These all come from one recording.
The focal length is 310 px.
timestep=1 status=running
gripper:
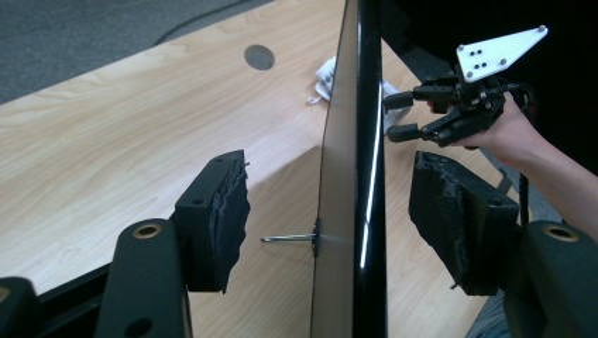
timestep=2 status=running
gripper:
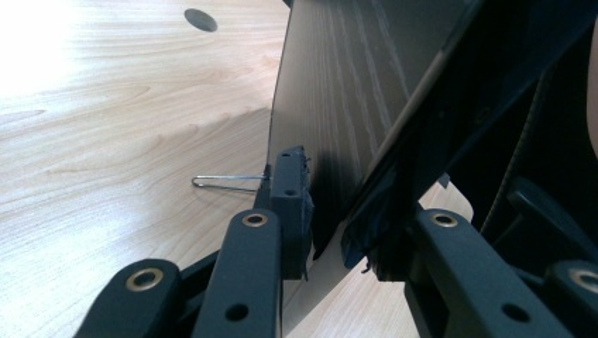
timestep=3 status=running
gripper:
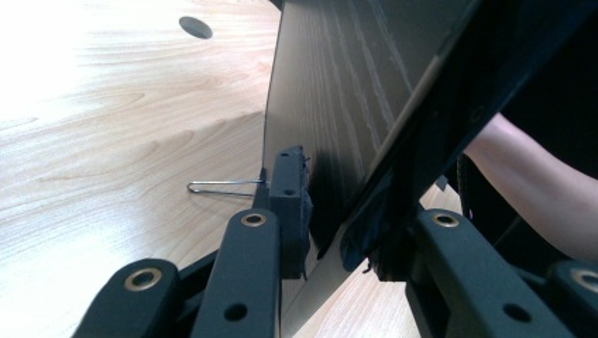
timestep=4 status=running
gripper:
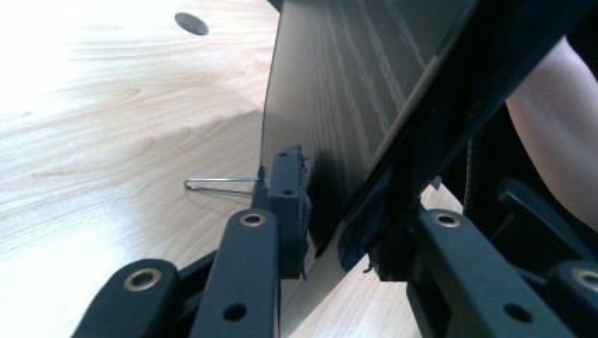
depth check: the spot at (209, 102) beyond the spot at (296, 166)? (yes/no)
Yes
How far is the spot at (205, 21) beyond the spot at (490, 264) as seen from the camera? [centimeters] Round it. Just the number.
41
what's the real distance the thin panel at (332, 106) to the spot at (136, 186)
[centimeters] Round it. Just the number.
23
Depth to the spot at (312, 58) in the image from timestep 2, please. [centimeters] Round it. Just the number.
17
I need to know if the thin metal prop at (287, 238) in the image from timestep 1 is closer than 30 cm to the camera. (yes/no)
No
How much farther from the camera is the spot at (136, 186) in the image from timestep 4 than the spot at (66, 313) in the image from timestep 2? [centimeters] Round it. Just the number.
7
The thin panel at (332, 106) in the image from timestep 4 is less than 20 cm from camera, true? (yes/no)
Yes
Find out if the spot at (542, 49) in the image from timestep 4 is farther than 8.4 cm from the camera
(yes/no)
No
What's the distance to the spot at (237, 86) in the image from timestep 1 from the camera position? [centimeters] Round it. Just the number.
45
